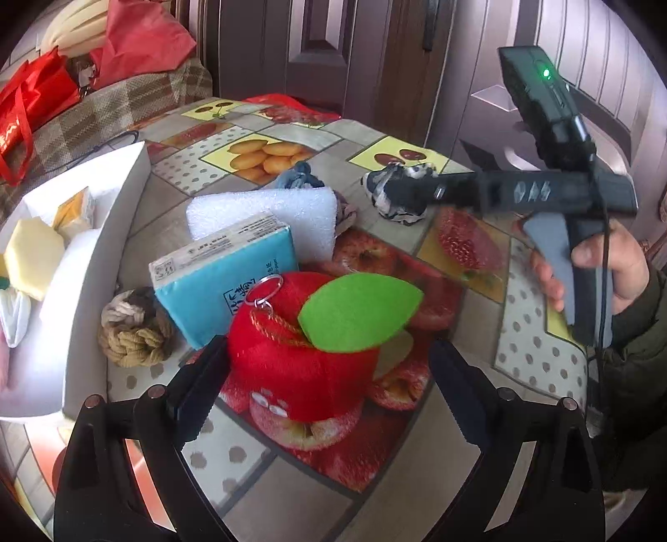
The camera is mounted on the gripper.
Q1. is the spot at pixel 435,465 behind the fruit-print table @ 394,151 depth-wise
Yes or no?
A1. No.

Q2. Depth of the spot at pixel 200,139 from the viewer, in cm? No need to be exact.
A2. 30

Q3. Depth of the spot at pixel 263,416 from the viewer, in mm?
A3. 109

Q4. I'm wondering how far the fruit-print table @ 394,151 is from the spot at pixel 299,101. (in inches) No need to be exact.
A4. 21

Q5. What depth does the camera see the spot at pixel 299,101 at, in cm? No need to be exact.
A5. 66

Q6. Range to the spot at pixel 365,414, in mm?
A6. 115

